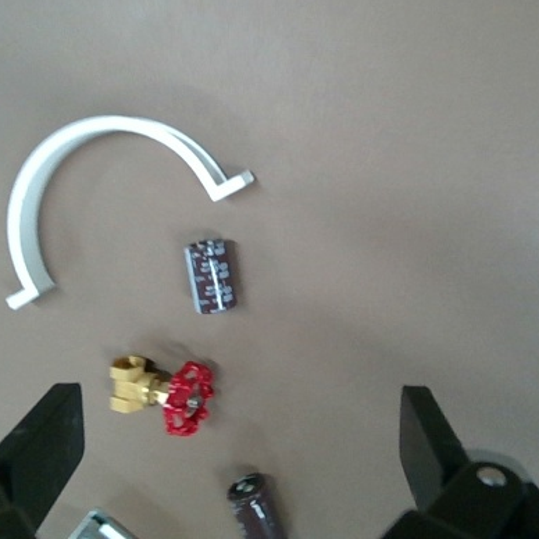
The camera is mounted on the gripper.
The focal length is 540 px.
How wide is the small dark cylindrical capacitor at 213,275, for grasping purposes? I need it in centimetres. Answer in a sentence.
Measured across, the small dark cylindrical capacitor at 213,275 comes to 2.9cm.
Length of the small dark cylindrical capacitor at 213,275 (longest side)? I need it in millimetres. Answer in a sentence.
Measured along its longest side, the small dark cylindrical capacitor at 213,275 is about 49mm.
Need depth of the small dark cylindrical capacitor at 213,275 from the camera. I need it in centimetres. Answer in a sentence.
The small dark cylindrical capacitor at 213,275 lies at roughly 36.3cm from the camera.
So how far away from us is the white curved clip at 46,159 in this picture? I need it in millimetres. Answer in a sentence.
The white curved clip at 46,159 lies at roughly 373mm from the camera.
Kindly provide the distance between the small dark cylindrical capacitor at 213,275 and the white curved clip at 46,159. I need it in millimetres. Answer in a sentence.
A straight line from the small dark cylindrical capacitor at 213,275 to the white curved clip at 46,159 would be 142mm long.
